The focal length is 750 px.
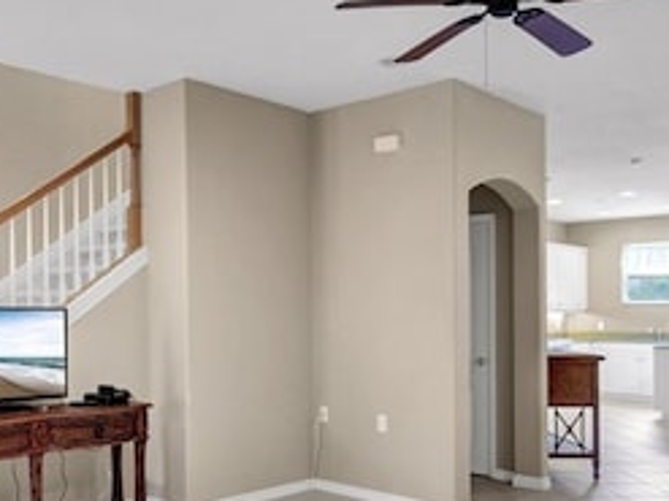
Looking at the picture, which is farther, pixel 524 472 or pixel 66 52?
pixel 524 472

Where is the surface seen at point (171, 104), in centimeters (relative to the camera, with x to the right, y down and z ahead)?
(-106, -91, 488)

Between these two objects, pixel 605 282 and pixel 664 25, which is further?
pixel 605 282

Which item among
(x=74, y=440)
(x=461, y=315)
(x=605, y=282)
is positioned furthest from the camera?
(x=605, y=282)

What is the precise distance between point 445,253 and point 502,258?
1.30 meters

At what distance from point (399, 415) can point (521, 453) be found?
4.18 ft

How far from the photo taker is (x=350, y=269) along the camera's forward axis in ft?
17.3

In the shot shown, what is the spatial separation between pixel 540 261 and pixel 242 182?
2272mm

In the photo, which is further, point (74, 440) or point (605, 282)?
point (605, 282)

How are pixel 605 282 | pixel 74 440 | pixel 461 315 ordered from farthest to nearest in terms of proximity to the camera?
1. pixel 605 282
2. pixel 461 315
3. pixel 74 440

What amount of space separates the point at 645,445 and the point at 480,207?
3.29 metres

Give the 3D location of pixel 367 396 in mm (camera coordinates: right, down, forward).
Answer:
(207, 1017, 5107)

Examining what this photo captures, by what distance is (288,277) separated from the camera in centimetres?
533

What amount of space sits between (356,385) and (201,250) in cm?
142

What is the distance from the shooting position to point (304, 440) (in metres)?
5.31

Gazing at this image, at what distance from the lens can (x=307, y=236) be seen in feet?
18.1

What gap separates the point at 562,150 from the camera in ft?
23.6

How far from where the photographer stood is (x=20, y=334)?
398 cm

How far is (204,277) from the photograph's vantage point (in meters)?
4.78

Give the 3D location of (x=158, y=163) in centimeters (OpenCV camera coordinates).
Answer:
(-118, -55, 497)

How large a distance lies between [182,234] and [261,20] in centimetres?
145

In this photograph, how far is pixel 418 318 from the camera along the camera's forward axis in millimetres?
4879

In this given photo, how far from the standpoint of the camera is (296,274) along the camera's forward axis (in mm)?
5386
